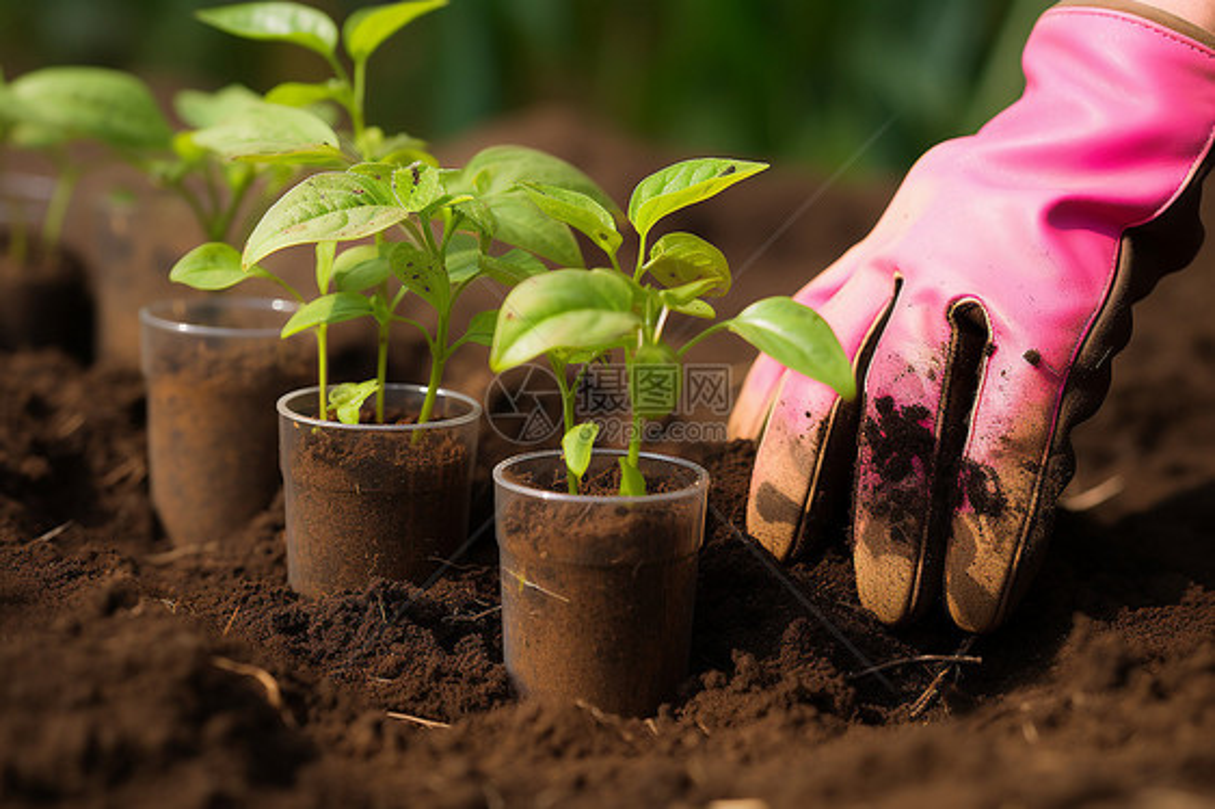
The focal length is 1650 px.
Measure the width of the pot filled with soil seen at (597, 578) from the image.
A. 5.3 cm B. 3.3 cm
A
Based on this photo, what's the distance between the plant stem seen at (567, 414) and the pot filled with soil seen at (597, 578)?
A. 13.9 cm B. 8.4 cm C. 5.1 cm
C
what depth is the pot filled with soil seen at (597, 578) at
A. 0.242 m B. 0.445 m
B
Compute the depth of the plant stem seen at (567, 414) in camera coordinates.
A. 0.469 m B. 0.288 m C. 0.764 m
A
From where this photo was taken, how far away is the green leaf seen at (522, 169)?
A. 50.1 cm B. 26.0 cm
A
